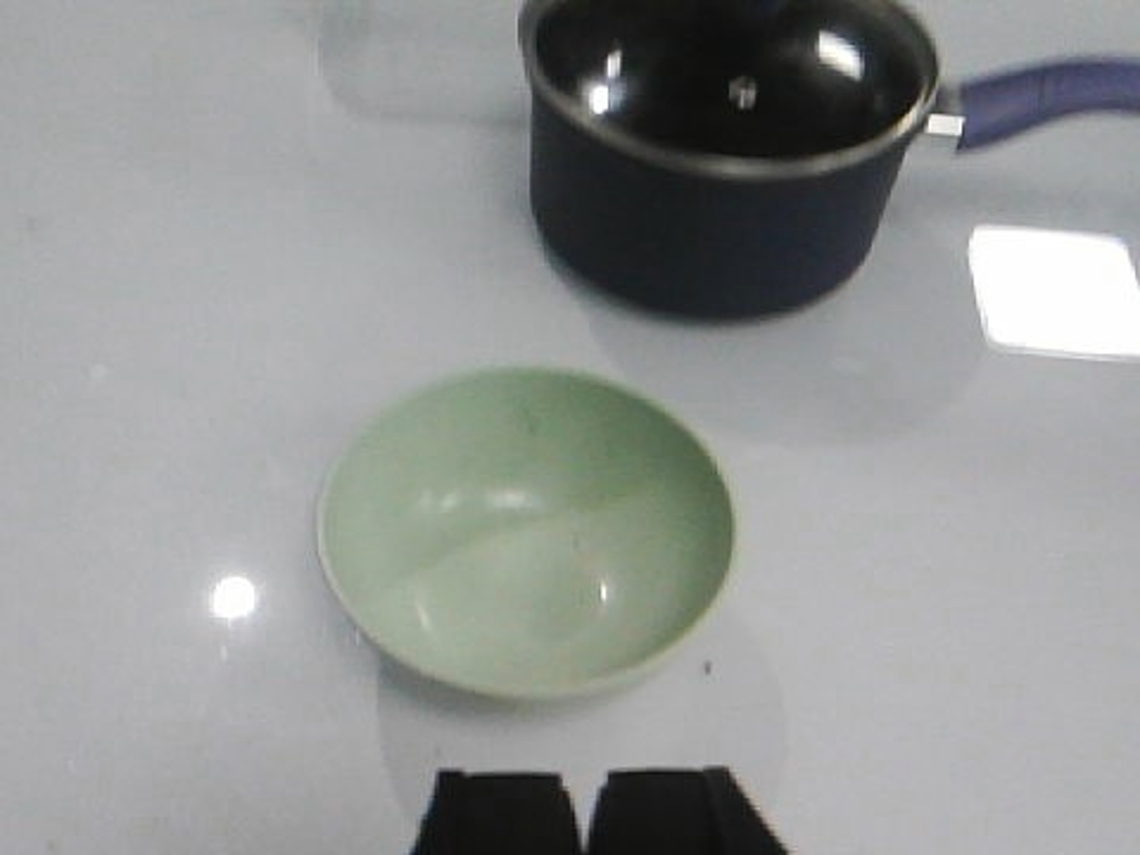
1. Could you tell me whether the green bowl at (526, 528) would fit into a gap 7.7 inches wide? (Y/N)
Y.
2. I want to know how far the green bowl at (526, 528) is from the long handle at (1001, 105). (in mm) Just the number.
266
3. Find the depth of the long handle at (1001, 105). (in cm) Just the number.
48.7
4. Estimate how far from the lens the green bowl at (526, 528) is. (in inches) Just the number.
17.5
